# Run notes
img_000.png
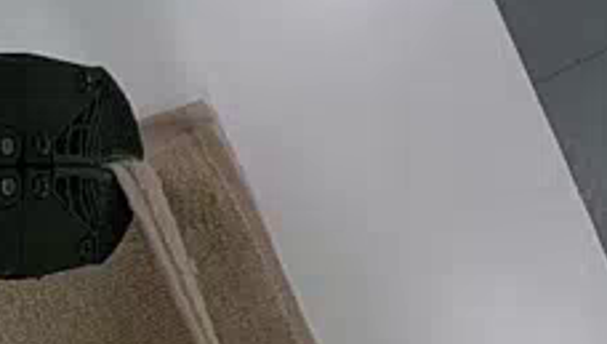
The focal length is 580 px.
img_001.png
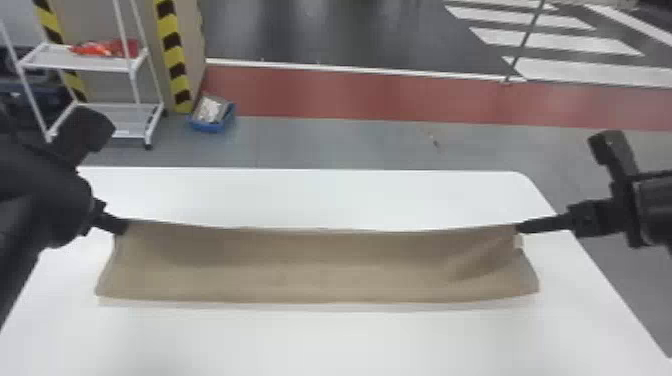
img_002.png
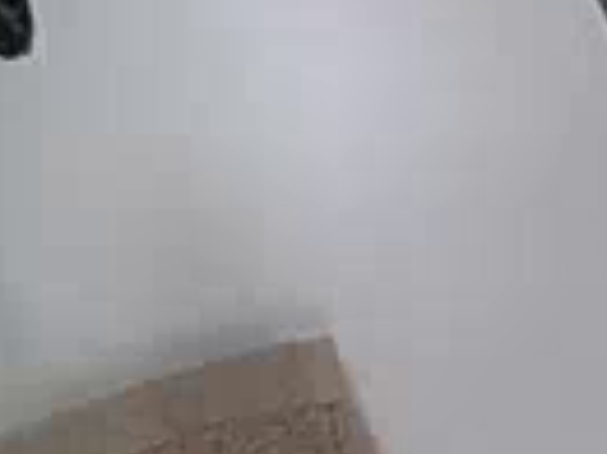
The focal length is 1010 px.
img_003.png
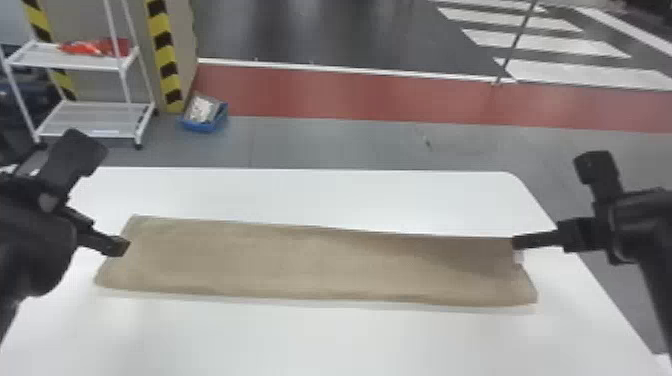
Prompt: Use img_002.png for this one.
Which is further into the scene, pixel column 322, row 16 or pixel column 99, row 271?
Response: Pixel column 322, row 16

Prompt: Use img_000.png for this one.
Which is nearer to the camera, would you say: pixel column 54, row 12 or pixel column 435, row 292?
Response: Pixel column 54, row 12

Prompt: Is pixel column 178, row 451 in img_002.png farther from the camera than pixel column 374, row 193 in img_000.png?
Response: No

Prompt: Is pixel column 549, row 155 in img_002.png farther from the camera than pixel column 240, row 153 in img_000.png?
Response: Yes

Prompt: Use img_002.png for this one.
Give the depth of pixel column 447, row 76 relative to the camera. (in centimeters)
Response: Around 33 cm

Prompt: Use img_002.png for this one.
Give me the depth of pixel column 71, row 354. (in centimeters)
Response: Around 25 cm

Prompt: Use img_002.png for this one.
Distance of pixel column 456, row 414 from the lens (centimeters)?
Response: Around 28 cm

